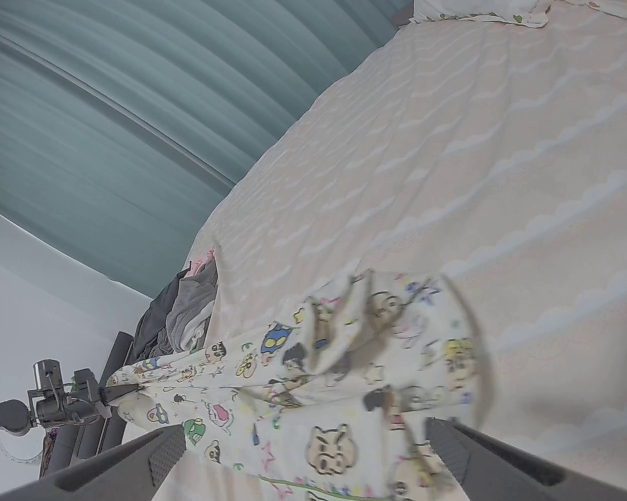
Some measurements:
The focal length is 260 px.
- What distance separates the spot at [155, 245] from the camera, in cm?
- 201 centimeters.
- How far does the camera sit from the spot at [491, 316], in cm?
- 17 centimeters.
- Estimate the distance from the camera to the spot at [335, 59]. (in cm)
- 127 centimeters.
